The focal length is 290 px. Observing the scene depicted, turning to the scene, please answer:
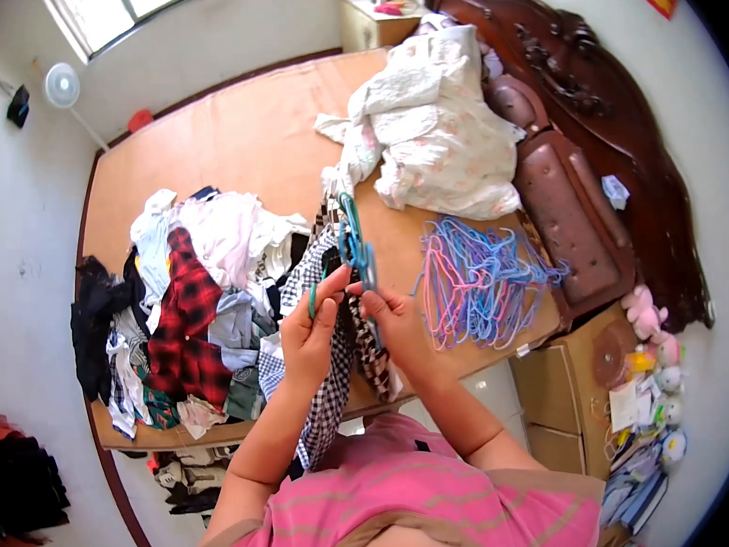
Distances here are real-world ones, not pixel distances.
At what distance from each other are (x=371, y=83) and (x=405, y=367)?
1024mm

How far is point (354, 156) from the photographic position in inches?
42.06

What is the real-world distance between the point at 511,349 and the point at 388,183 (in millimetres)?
733

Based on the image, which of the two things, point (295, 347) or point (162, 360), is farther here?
point (162, 360)

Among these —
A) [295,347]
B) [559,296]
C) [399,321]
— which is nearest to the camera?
[295,347]

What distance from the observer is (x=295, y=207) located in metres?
1.037

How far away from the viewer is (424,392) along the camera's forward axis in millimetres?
359

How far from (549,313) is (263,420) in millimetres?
1038

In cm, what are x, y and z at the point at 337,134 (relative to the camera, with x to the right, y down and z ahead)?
(-10.0, -58.3, 111.7)

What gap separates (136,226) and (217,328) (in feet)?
2.306

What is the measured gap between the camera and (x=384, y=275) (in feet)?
3.361

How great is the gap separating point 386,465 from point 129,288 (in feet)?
3.545

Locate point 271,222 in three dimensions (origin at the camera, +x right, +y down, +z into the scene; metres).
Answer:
(-0.330, -0.183, 0.990)

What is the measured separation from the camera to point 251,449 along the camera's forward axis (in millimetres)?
319

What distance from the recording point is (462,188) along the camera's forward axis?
94.9 cm

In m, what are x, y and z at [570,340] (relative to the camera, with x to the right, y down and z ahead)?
(0.735, 0.230, 0.812)

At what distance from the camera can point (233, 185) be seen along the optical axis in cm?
108.0

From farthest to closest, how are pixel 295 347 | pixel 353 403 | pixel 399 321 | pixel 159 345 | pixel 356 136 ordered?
pixel 356 136, pixel 353 403, pixel 159 345, pixel 399 321, pixel 295 347

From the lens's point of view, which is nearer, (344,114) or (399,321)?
(399,321)

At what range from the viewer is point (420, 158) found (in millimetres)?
915

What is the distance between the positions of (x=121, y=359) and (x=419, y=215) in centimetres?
125.4

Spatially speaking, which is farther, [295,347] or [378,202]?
[378,202]

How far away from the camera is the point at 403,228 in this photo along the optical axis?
1.034m
